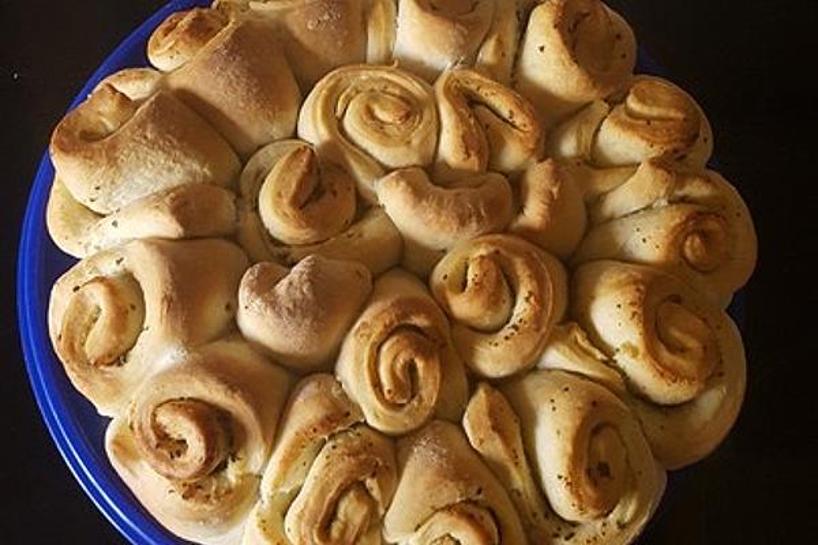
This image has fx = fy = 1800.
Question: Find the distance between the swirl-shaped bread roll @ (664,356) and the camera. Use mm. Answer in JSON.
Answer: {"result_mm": 634}

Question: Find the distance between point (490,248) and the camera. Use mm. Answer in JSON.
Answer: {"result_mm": 628}

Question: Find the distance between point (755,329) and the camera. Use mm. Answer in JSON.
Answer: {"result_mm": 806}

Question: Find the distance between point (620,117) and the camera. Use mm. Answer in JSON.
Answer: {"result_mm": 674}

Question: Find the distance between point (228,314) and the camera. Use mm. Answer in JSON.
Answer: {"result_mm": 632}

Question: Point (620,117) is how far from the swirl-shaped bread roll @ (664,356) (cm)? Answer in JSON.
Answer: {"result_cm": 9.7}

